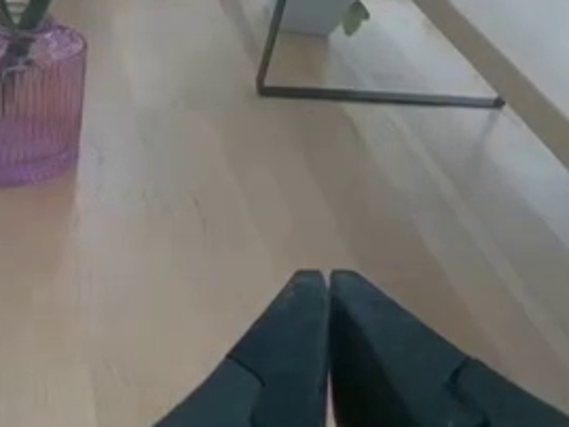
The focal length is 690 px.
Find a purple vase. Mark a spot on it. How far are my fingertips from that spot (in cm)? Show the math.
Where the fingertips would meet: pixel (332, 305), depth ≈ 10.9 cm
Purple vase: pixel (11, 68), depth ≈ 30.3 cm
Ahead = object depth - fingertip depth = 30.3 - 10.9 = 19.4 cm
Right of the fingertips ≈ -12.3 cm
Down from the fingertips ≈ -7.1 cm
Distance = sqrt(ahead^2 + right^2 + down^2) = sqrt(19.4^2 + (-12.3)^2 + (-7.1)^2) = 24.0 cm
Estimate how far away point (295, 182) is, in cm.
39.9
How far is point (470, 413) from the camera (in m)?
0.062
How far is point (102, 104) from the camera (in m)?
0.415
